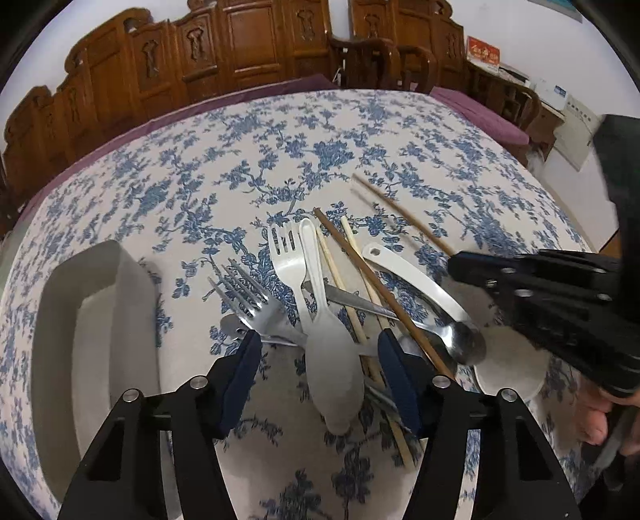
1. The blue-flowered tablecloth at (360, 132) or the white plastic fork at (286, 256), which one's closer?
The white plastic fork.
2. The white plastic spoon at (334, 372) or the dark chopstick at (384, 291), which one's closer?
The white plastic spoon.
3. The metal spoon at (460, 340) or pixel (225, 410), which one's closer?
Pixel (225, 410).
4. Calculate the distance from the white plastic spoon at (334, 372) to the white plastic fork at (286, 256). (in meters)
Approx. 0.098m.
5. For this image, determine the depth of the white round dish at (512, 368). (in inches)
Approx. 5.3in.
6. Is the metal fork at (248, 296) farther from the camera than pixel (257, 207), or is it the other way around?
Pixel (257, 207).
